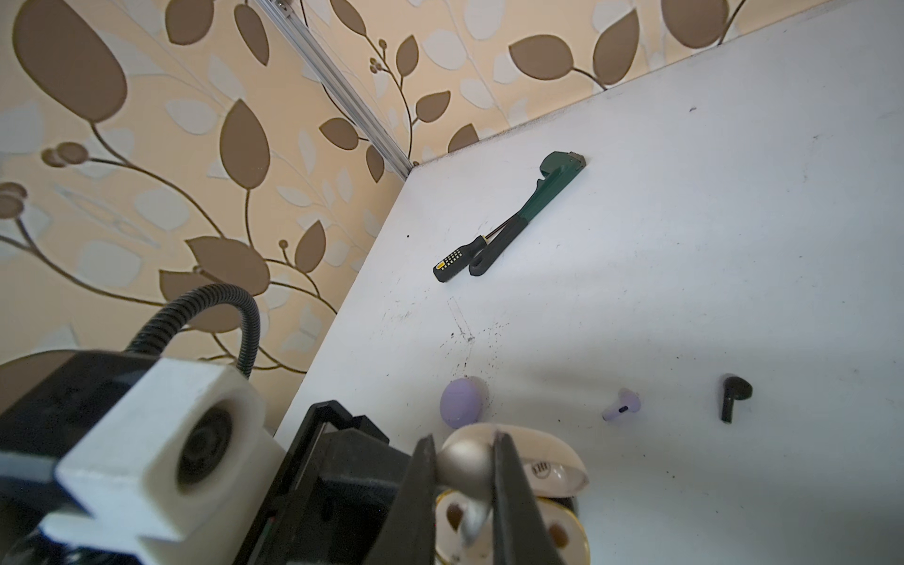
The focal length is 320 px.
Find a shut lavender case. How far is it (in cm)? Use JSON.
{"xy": [460, 401], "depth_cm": 34.1}
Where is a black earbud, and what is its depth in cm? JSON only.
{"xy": [730, 394], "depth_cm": 23.2}
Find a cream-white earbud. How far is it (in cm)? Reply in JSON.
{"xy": [464, 464], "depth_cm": 8.6}
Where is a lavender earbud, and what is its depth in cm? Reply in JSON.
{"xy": [622, 406], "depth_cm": 26.6}
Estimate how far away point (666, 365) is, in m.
0.27
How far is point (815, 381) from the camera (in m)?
0.22
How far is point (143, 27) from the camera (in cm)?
48.7
